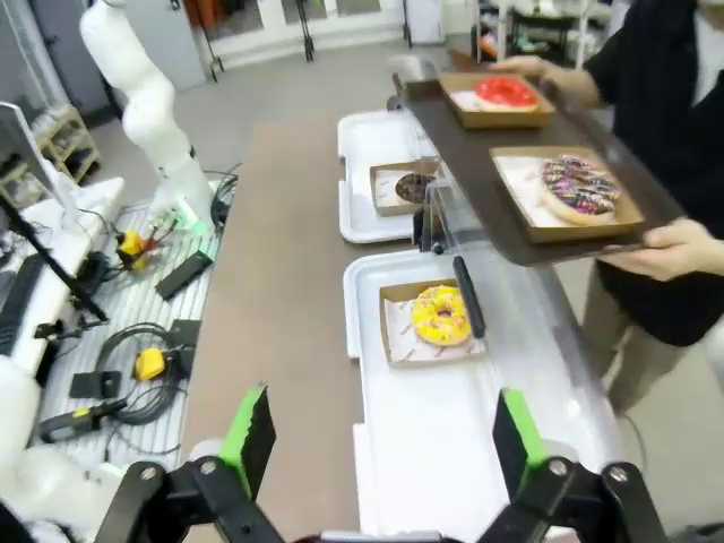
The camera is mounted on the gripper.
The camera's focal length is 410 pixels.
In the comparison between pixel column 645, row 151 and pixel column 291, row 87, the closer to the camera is pixel column 645, row 151.
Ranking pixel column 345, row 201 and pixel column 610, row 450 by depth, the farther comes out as pixel column 345, row 201.
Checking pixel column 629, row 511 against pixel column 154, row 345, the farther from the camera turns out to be pixel column 154, row 345.
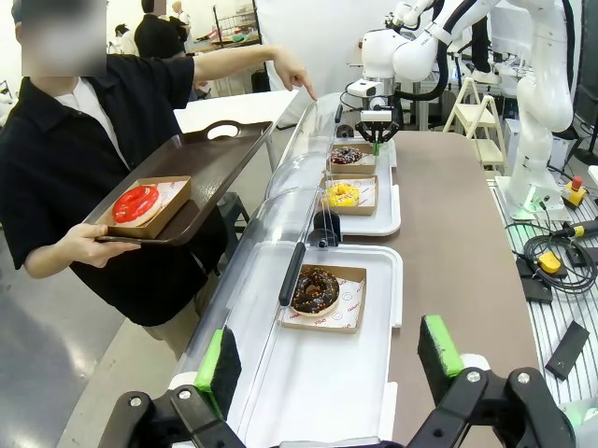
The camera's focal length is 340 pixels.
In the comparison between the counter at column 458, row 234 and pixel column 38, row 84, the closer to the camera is pixel column 38, row 84.
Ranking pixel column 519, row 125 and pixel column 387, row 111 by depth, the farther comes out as pixel column 519, row 125.
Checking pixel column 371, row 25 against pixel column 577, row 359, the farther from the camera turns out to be pixel column 371, row 25.
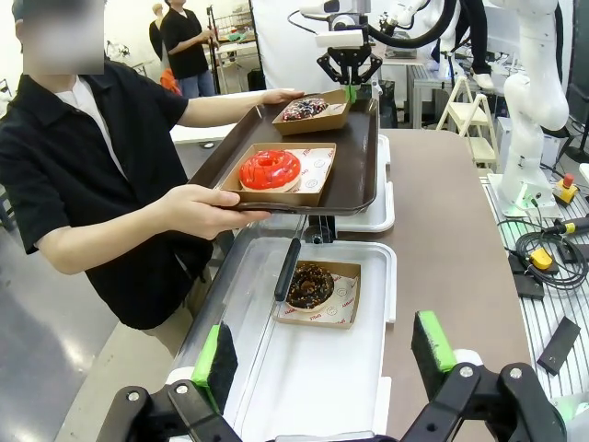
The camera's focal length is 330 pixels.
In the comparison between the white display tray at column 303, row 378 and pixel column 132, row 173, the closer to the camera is the white display tray at column 303, row 378.
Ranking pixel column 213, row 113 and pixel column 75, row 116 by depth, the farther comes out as pixel column 213, row 113.
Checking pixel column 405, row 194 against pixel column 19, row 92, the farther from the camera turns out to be pixel column 405, row 194.
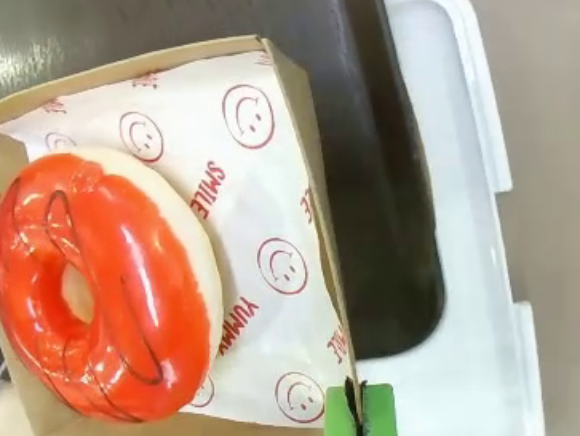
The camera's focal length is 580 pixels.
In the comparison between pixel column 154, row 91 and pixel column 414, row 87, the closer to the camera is pixel column 154, row 91.
